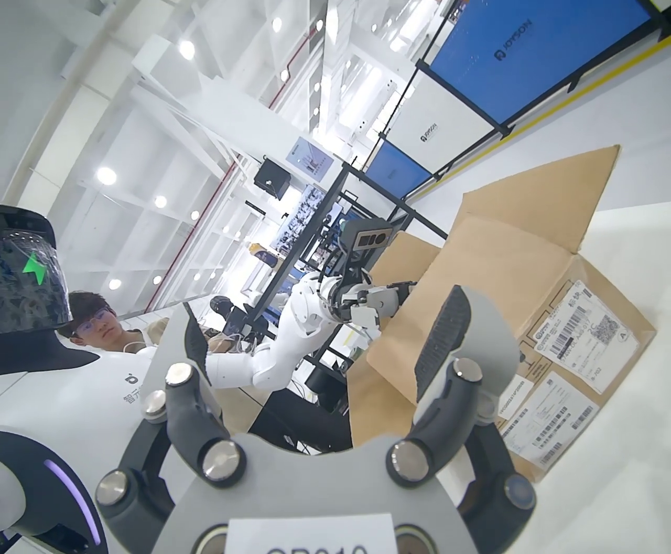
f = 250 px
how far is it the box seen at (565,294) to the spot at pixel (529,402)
I get 12.5 cm.
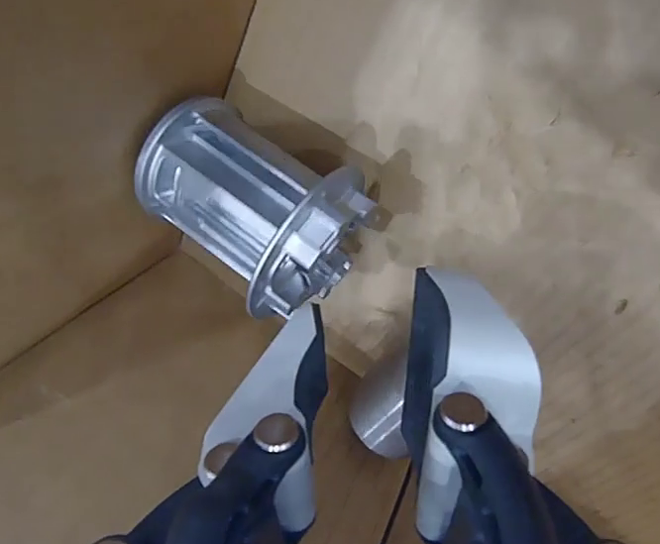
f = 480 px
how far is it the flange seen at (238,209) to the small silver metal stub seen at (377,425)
I get 9.7 cm.
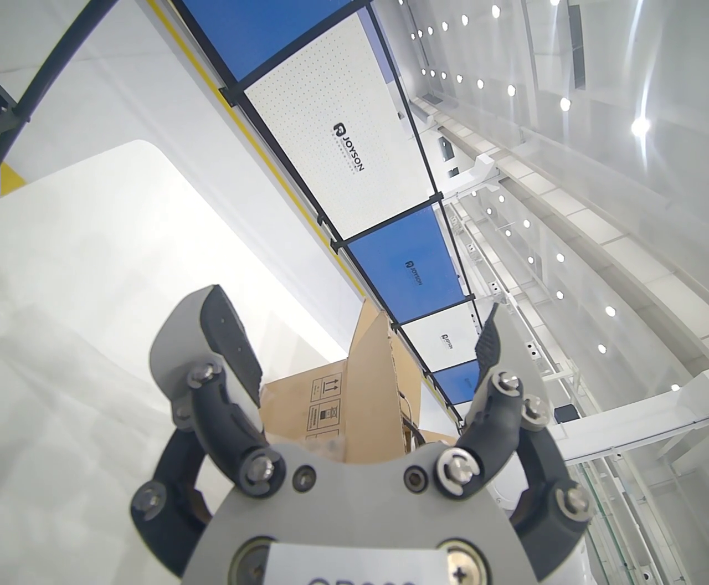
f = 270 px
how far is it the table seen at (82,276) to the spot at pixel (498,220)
I get 838.1 cm.
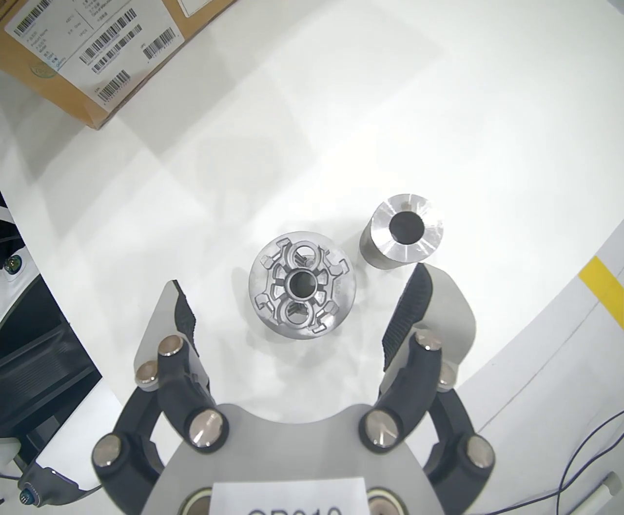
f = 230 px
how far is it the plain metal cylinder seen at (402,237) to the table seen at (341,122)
I get 11.3 cm.
